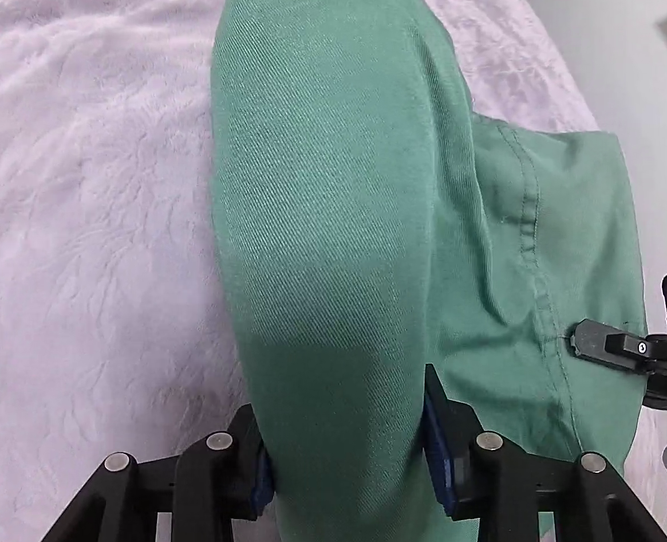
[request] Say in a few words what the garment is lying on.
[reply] a pale, pinkish-white wrinkled surface
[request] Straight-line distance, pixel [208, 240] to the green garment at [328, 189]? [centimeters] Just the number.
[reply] 12.9
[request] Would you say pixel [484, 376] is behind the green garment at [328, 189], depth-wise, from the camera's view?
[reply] Yes.
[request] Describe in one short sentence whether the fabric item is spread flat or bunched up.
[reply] The fabric is bunched up and folded over rather than spread flat.
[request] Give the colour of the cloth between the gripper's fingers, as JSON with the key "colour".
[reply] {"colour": "green"}
